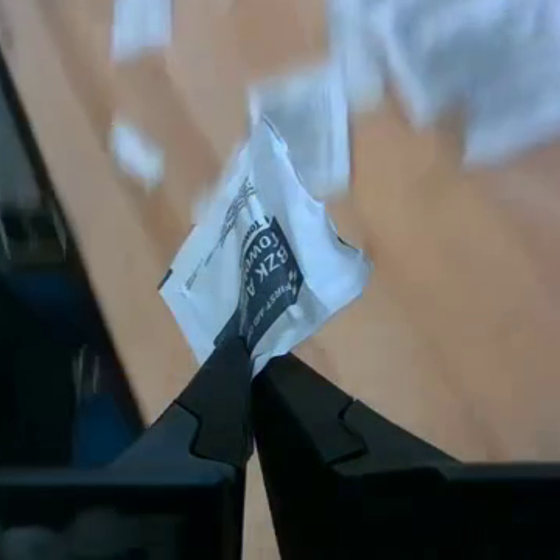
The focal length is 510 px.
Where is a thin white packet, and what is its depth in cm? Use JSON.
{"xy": [297, 100], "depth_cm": 23.3}
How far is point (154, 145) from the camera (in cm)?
30.7
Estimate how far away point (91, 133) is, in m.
0.354
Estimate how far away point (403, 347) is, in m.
0.206
